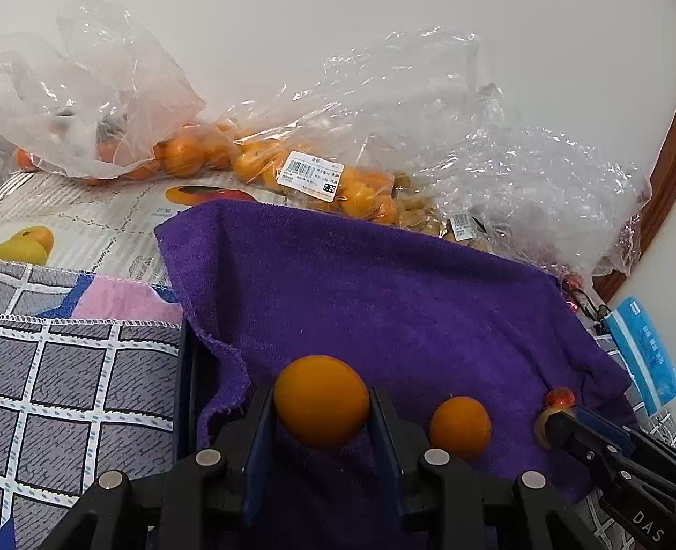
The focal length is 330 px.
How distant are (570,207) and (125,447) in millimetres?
405

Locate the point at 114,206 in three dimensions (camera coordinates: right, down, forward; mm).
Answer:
(-172, -59, 211)

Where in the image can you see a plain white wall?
(326, 19)

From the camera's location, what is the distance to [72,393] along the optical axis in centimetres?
10.3

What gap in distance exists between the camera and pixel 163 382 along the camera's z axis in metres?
0.126

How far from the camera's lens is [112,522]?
4.2 centimetres

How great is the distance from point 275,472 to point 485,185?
313 millimetres

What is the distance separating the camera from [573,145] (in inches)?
9.58

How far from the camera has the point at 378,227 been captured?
0.772ft

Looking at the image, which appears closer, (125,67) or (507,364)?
(125,67)

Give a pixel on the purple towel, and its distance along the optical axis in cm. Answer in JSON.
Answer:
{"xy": [380, 303], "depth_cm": 21.9}

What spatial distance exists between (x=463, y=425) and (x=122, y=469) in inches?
5.81

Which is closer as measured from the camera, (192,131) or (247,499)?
(247,499)

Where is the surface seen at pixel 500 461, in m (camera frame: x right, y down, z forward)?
(0.095, 0.103, 0.149)

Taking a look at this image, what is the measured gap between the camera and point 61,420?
0.302 ft

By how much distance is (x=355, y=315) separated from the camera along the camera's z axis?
0.201 meters

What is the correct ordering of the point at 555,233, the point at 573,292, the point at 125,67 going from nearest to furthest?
the point at 125,67
the point at 555,233
the point at 573,292

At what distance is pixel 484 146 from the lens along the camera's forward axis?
1.019 ft

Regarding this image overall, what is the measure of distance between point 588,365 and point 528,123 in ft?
1.074
